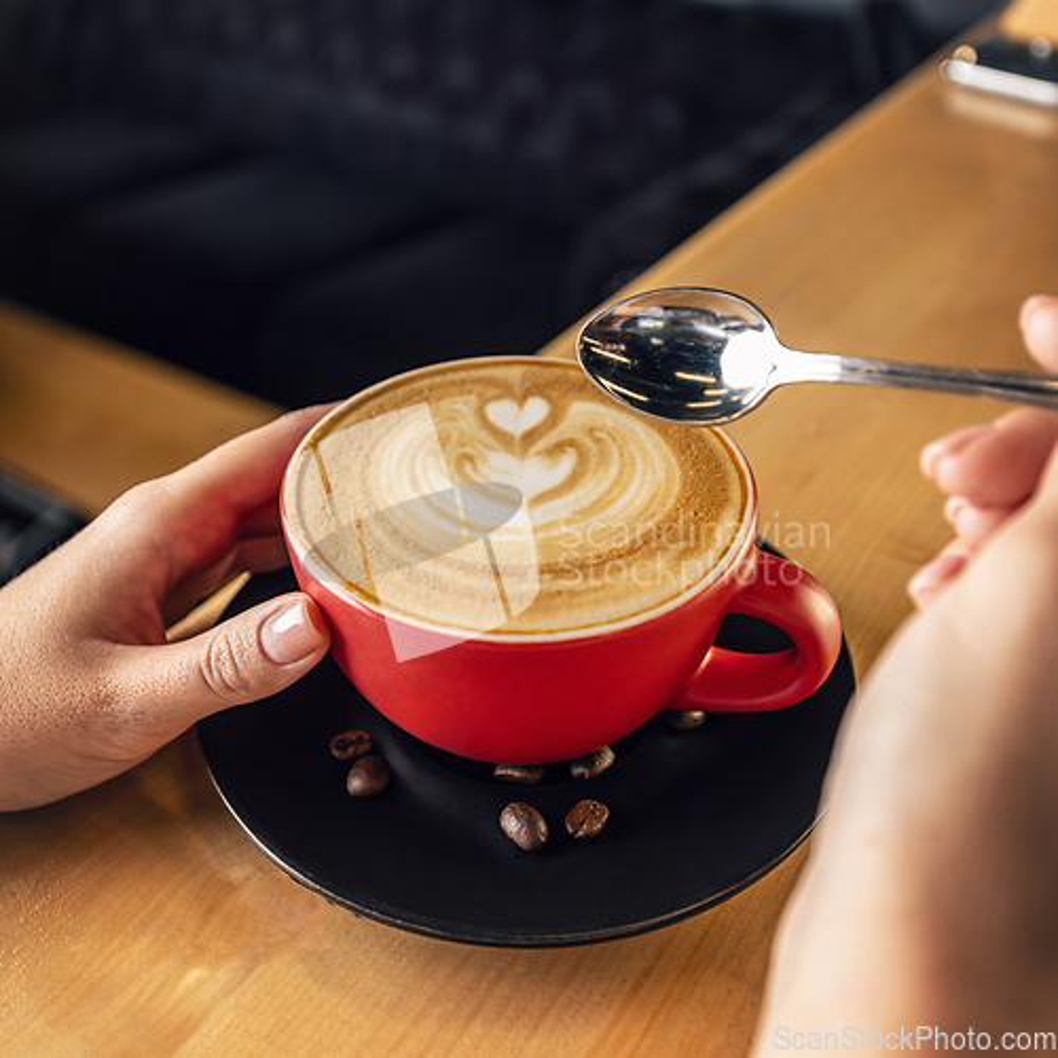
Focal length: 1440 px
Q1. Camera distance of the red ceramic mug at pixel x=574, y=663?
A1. Around 12.4 in

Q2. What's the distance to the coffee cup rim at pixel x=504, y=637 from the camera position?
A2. Around 12.1 in

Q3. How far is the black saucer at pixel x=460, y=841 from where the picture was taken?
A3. Around 12.9 in

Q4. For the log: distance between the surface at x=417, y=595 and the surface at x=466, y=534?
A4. Around 0.9 in

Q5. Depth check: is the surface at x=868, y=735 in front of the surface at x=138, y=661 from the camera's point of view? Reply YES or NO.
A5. YES

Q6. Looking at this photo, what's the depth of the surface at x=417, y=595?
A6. Around 12.6 in

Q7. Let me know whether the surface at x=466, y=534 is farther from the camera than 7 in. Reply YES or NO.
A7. YES

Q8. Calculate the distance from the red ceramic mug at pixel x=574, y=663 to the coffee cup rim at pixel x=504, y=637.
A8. Around 0.7 in

